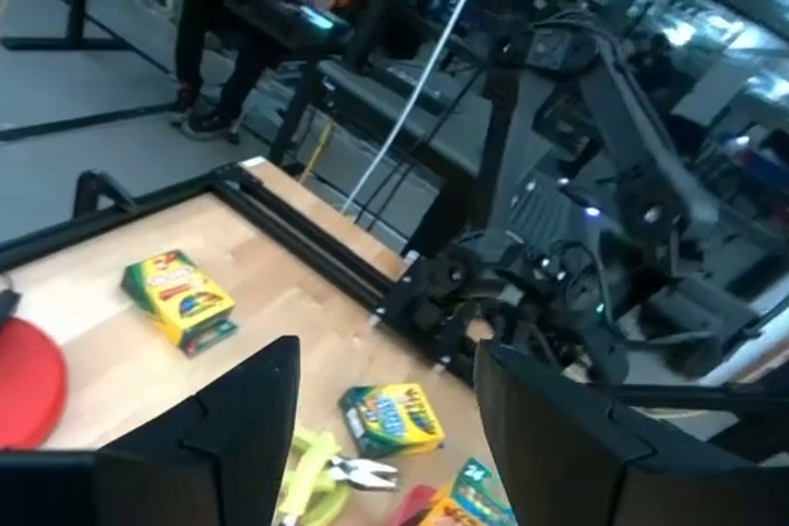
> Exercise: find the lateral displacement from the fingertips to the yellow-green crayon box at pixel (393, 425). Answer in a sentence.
Taken left-right from the claw, the yellow-green crayon box at pixel (393, 425) is located 4.5 centimeters right.
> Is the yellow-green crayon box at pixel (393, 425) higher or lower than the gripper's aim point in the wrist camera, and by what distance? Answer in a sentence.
The gripper-frame vertical offset from the gripper line to the yellow-green crayon box at pixel (393, 425) comes out to 27.0 centimeters down.
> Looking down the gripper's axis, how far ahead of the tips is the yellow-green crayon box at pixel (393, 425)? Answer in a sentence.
Depth-wise, along the approach, the yellow-green crayon box at pixel (393, 425) lies in front of the fingers by 33.1 centimeters.
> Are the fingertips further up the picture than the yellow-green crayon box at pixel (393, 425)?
Yes.
